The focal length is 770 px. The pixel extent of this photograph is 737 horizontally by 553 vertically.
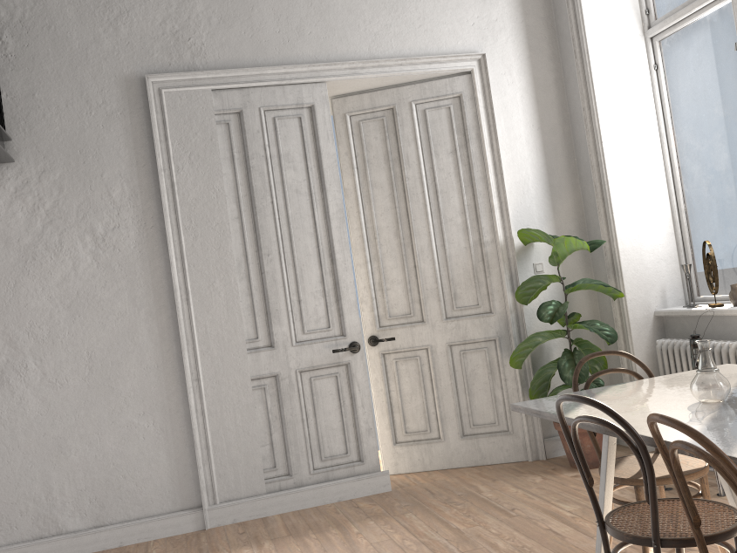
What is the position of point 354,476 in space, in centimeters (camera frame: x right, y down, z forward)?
(-9, 134, 520)

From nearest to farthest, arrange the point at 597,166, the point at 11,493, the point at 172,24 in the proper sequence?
1. the point at 11,493
2. the point at 172,24
3. the point at 597,166

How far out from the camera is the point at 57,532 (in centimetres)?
469

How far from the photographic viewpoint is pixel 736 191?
16.2 ft

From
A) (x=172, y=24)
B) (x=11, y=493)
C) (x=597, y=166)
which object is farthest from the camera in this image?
(x=597, y=166)

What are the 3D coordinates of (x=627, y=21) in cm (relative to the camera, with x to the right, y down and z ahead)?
(183, -180, 549)

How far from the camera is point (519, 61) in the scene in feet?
18.6

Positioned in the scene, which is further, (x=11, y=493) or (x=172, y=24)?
(x=172, y=24)

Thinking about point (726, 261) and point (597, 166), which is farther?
point (597, 166)

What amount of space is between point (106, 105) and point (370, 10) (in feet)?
6.28

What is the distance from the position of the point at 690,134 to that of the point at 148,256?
3694 millimetres

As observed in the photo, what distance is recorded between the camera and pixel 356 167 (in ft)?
18.7

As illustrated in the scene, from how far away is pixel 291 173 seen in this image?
17.2ft

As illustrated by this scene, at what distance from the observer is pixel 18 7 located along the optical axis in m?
4.81

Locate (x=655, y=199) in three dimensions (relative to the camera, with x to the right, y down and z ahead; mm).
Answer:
(2012, -542, 5464)

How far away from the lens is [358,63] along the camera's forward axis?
17.4 ft

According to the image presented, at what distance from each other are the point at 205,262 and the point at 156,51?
1.42 metres

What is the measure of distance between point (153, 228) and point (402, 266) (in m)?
1.80

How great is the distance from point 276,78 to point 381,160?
100 centimetres

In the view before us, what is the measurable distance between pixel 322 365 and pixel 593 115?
8.42 feet

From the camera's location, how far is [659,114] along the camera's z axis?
18.0 feet

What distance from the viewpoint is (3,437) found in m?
4.65
